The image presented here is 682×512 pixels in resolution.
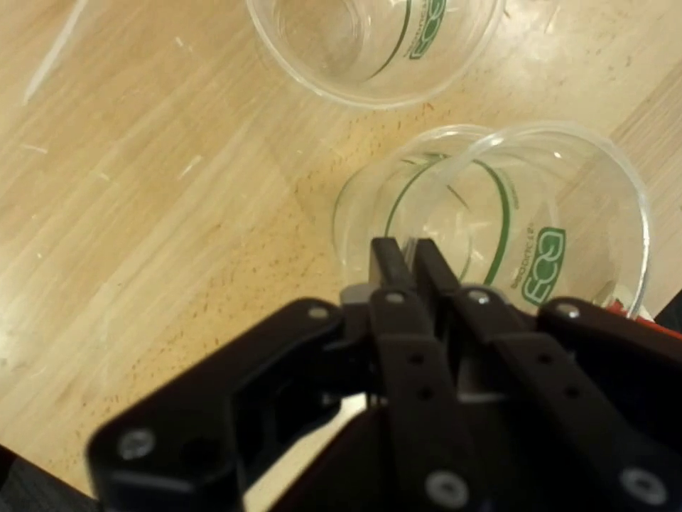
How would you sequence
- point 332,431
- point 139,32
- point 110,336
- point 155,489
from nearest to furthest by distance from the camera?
point 155,489 → point 139,32 → point 110,336 → point 332,431

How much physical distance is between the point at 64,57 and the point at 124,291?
0.409ft

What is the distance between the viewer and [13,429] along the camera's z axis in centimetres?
29.0

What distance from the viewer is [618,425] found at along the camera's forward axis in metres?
0.079

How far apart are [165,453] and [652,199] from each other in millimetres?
364

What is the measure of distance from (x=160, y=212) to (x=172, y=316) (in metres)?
0.060

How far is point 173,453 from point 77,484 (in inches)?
0.55

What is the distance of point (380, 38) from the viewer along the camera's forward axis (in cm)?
28.8

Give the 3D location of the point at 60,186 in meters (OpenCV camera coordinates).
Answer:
(-0.147, -0.036, 0.267)

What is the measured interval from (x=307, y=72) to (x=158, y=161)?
93 millimetres

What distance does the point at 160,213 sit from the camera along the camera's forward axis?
0.282 meters

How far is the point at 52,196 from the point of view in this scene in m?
0.268

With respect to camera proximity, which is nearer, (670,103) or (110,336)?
(110,336)

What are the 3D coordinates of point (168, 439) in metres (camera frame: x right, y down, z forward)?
(-0.028, 0.029, 0.082)

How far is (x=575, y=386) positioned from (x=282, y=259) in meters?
0.226

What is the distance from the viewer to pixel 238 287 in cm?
30.1

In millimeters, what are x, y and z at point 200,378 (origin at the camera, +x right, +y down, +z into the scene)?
(-26, 23, 96)

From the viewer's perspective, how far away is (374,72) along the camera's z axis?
29.1cm

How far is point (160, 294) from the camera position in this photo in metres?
0.292

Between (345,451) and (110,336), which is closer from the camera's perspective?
(345,451)

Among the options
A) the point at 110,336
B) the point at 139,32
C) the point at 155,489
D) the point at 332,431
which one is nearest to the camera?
the point at 155,489

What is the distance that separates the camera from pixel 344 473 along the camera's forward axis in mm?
79
